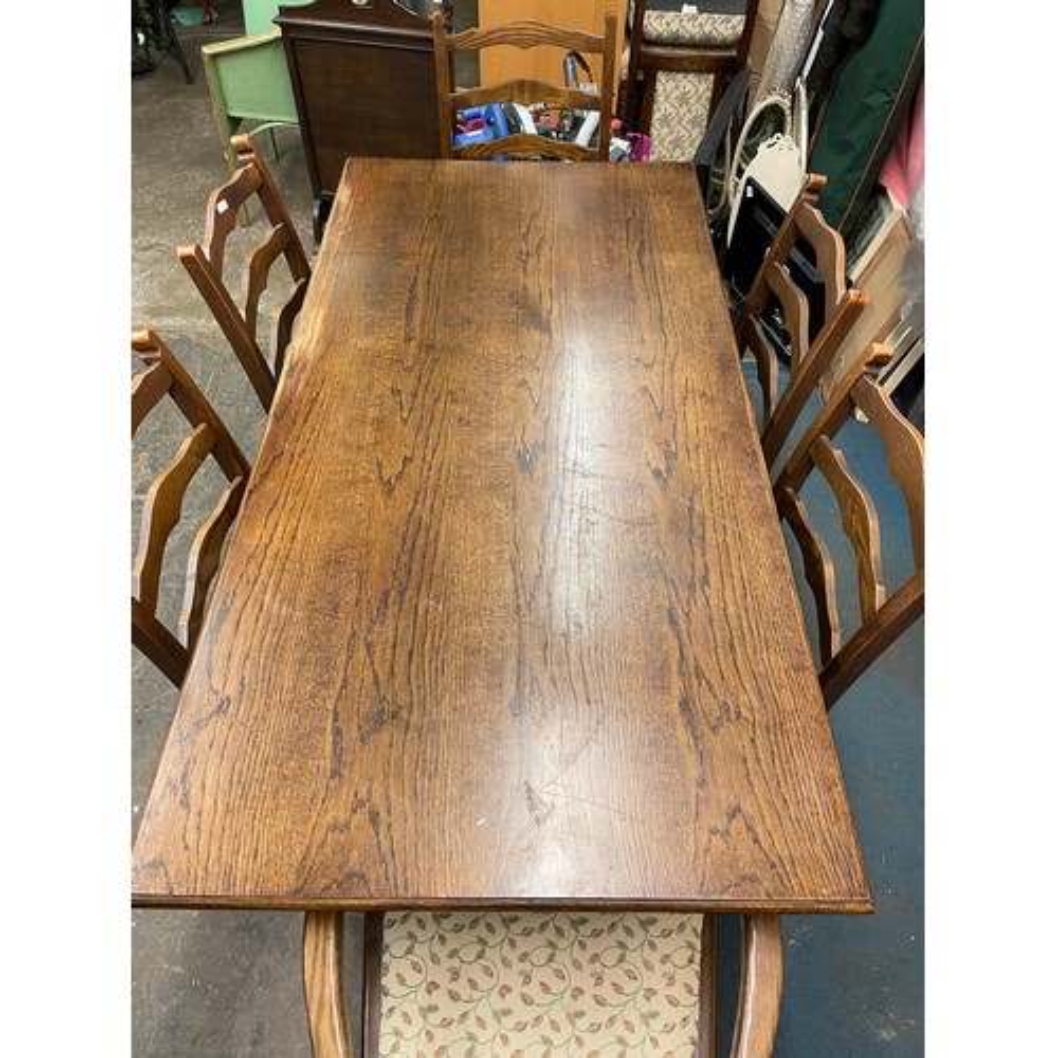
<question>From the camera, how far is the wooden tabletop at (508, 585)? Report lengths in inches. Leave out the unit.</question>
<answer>70.0</answer>
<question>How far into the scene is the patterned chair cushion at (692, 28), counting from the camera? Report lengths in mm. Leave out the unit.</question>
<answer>3375</answer>
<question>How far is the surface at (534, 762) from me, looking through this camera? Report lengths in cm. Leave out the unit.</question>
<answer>162.5</answer>
